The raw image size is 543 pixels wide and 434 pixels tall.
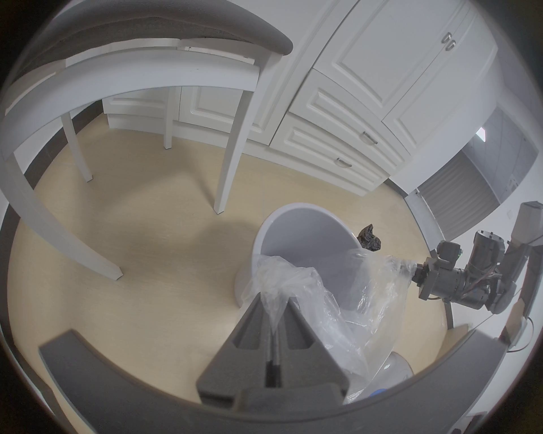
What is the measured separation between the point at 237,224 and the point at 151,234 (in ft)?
0.814

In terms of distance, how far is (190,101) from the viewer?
0.412m

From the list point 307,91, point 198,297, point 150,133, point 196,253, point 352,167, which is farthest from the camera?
point 352,167

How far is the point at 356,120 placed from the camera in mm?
493

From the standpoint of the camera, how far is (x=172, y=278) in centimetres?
29.6

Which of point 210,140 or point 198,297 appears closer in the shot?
point 198,297

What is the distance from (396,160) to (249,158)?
2.735ft

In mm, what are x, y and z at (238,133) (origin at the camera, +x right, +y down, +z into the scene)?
(-58, -150, 236)

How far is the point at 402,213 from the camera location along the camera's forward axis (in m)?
1.363

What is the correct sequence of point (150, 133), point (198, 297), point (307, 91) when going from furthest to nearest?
point (150, 133) > point (307, 91) > point (198, 297)

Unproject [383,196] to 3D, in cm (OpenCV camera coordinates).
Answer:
(117.8, -22.2, 129.3)

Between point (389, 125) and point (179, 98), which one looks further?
point (389, 125)

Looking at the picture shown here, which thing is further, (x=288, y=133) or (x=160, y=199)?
(x=288, y=133)

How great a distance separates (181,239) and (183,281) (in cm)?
11.2

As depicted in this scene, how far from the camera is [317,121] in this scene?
511 millimetres

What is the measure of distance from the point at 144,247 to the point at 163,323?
0.625 ft

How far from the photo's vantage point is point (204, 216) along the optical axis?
41.7 centimetres

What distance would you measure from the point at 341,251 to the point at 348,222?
519mm

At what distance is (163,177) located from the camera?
0.420m

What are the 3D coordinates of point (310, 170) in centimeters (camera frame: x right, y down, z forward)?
(21.6, -25.7, 76.3)

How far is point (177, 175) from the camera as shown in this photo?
0.445m

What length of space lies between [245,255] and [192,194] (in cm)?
25.8

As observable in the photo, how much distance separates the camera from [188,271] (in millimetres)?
320
